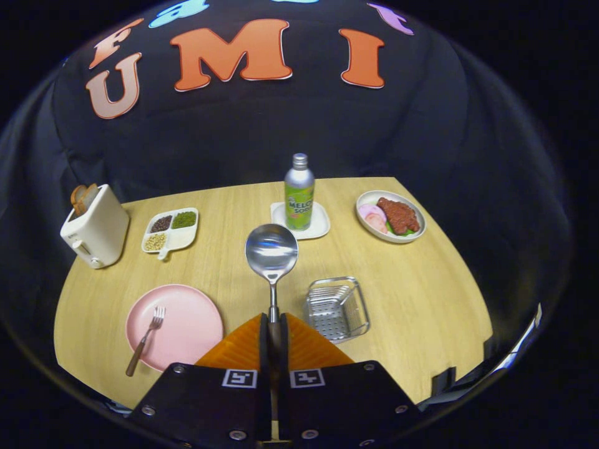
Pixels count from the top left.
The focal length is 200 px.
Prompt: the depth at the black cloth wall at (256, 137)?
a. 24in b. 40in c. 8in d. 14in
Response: a.

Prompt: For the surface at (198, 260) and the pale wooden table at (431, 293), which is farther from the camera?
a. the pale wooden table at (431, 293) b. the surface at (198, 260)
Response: b.

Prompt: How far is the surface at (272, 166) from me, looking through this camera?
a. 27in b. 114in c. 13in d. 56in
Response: a.

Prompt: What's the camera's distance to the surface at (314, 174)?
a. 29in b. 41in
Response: a.

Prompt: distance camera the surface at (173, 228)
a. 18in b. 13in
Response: a.

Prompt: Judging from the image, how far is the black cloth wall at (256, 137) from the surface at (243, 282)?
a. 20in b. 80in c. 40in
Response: a.

